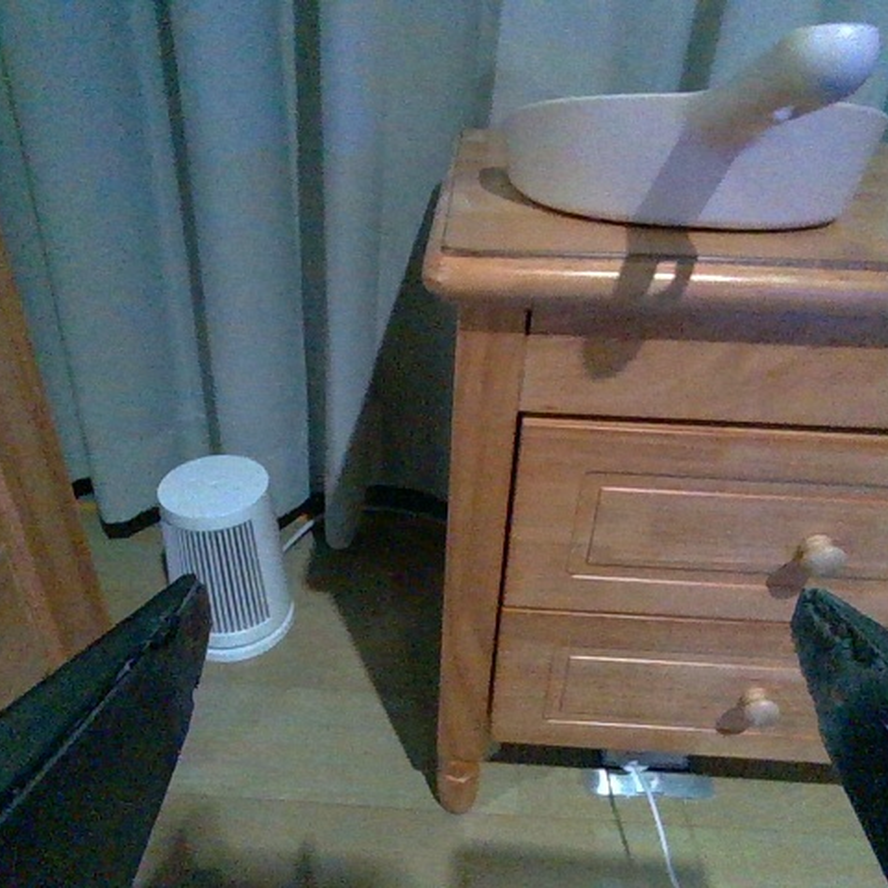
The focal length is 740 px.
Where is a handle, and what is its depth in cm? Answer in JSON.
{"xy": [818, 554], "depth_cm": 43.8}
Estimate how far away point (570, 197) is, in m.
0.419
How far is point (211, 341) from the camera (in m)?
0.803
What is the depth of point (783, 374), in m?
0.387
